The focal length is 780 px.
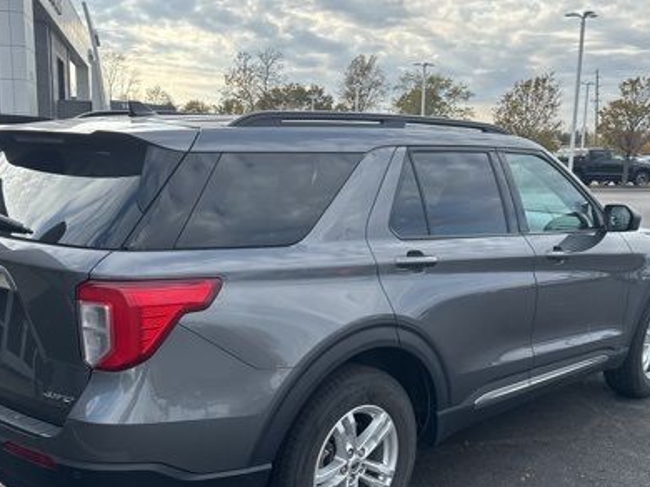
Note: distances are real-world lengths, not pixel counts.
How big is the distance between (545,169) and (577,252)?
52 centimetres

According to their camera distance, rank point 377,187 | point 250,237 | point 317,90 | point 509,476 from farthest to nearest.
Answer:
point 317,90 > point 509,476 > point 377,187 > point 250,237

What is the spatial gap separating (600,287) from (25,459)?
10.8ft

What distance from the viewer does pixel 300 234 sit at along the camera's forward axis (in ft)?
9.84

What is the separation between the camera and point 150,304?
2.54 meters

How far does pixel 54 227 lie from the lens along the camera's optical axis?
280 cm

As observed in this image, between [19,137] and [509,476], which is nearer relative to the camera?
[19,137]

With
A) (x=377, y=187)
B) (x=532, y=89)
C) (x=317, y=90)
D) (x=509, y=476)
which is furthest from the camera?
(x=317, y=90)

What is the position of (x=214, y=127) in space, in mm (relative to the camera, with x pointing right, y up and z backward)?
(-416, 433, -2987)

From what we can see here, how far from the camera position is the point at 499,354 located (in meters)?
3.82

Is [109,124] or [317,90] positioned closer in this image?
[109,124]

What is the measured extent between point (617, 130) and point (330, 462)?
1580 inches

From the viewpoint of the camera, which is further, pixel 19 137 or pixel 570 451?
pixel 570 451

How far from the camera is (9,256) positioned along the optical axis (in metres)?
2.78

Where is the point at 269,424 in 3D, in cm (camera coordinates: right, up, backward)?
(-20, -65, -276)

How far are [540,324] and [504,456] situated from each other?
0.80 metres

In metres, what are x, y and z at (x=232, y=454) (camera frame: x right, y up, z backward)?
(-0.32, -0.73, -2.69)

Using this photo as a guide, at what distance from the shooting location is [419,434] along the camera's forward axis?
11.9 ft

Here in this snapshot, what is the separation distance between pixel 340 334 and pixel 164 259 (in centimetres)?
74

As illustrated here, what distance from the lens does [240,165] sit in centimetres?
293

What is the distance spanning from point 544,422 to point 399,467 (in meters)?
1.80

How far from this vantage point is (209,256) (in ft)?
8.87

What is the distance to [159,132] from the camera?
112 inches
